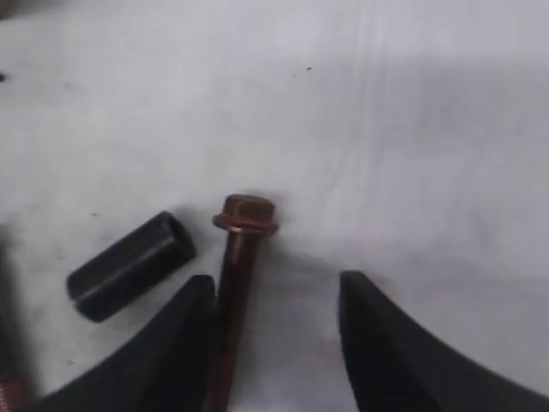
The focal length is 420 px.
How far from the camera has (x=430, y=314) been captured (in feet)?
0.468

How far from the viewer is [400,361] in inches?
2.92

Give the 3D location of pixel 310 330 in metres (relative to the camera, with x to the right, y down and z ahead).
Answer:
(0.012, 0.048, 0.141)

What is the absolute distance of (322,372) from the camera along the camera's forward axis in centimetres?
14.2

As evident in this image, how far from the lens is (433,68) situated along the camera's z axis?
14.2 centimetres

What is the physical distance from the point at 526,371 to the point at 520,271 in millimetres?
34

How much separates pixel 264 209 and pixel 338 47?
60 mm

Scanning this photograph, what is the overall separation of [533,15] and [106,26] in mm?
142

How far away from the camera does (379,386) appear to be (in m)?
0.086

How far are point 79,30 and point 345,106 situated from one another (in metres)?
0.091

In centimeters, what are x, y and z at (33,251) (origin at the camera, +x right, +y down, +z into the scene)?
(-7.9, 2.1, 13.9)

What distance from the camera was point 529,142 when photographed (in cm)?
14.3

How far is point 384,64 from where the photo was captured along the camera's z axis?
0.464ft

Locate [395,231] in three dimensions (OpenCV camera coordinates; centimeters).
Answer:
(4.1, 1.5, 14.2)

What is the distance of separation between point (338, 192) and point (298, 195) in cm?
1.4

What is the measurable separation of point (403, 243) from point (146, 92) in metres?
0.099

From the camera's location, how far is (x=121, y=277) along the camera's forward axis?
12.4cm

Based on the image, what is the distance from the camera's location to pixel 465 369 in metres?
0.071
